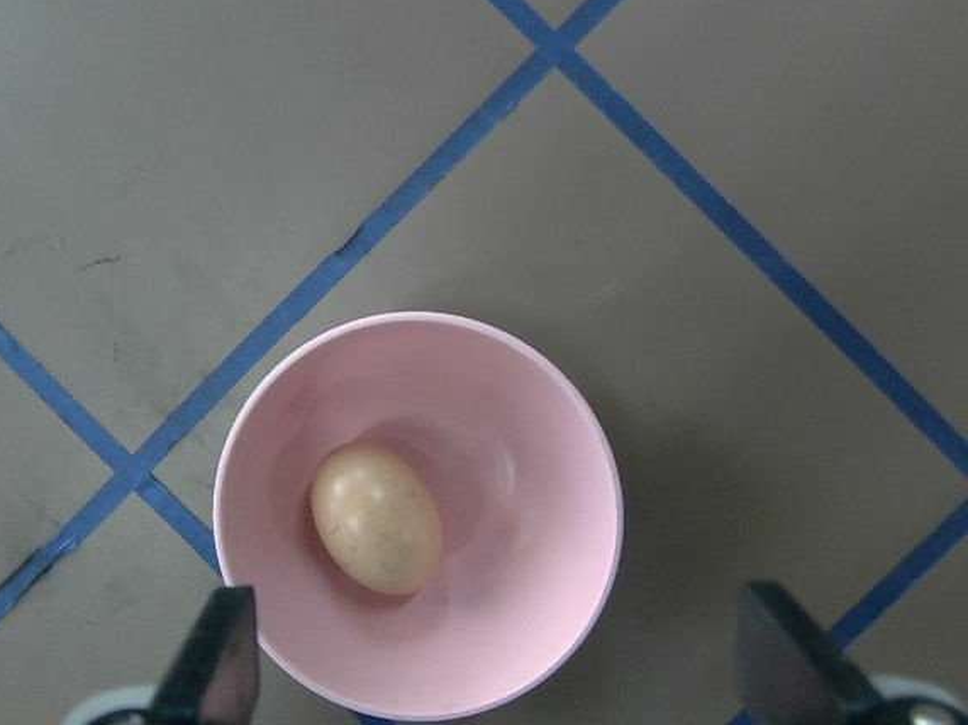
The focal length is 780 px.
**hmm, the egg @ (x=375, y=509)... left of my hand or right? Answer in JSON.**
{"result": "left"}

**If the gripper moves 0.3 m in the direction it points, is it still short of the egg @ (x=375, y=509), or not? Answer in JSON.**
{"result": false}

